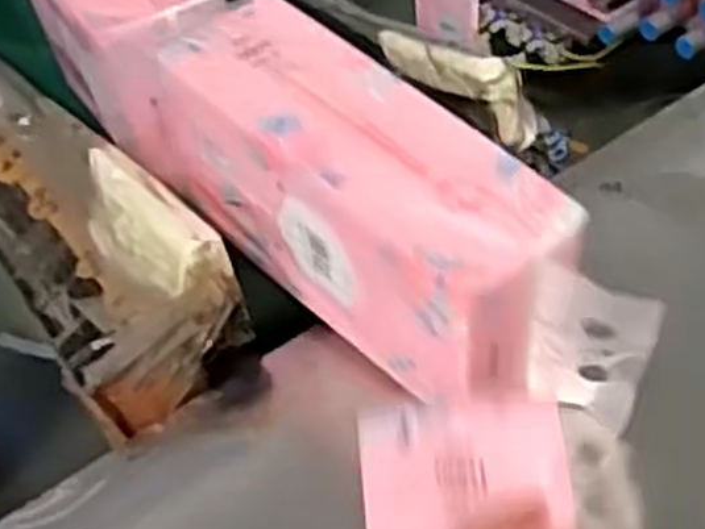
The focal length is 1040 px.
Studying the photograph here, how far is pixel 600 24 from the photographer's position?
1919 mm

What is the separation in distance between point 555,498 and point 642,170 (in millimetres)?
361

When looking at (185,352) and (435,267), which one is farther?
(185,352)

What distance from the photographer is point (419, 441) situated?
0.443 meters

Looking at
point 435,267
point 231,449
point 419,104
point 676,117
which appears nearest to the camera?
point 435,267

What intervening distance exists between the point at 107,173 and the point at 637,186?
348mm

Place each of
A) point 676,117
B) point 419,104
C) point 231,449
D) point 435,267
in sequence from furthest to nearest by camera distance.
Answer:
point 676,117 → point 231,449 → point 419,104 → point 435,267

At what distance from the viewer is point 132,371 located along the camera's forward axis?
63.9 cm

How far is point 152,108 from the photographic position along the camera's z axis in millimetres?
729

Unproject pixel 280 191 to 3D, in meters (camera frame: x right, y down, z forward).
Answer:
(-0.038, -0.040, 0.607)

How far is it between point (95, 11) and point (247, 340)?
0.237 metres

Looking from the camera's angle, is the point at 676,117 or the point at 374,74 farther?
the point at 676,117

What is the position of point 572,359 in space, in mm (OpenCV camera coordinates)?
(121, 52, 564)

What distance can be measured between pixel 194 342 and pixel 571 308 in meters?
0.234

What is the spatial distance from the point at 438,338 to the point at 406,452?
0.114 m

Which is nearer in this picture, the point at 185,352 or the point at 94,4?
the point at 185,352

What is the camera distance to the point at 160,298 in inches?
25.41

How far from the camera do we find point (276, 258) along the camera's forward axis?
666mm

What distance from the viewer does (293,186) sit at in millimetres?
587

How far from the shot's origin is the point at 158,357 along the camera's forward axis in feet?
2.096

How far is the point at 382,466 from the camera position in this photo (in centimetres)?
43.8

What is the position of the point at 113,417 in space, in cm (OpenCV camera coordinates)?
(-14.0, 9.3, 65.5)

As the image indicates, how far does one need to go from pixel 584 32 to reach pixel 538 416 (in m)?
1.600
